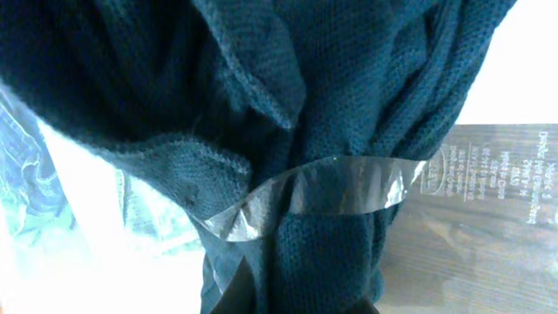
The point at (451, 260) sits 147mm from the camera.
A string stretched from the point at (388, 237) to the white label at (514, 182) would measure 66mm.
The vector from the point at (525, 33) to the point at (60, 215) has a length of 465mm.
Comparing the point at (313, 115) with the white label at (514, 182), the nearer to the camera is the point at (313, 115).
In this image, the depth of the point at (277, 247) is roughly 77mm.
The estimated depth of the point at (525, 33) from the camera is 117mm.
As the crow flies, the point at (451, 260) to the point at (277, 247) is 119mm.
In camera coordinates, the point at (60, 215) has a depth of 356mm.
